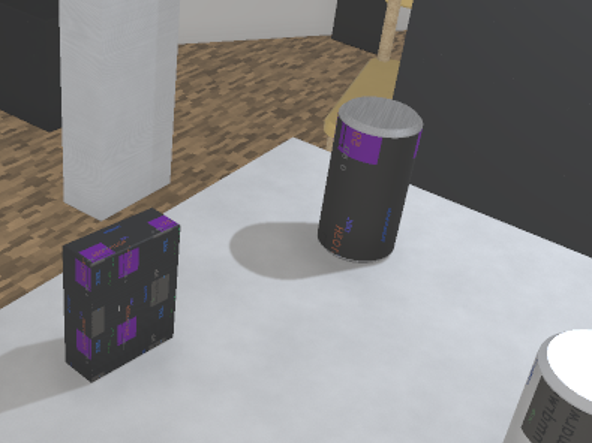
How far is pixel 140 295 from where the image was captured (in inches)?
22.27

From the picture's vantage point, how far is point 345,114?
68.0 centimetres

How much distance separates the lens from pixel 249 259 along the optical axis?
71.2 cm

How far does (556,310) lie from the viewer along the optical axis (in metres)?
0.71

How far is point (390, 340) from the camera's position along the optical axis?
0.65 metres

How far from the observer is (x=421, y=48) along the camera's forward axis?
3.568ft

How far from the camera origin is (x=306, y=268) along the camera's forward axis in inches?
28.02

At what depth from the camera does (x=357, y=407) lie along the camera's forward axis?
1.905ft

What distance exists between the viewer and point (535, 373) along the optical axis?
47.7 cm
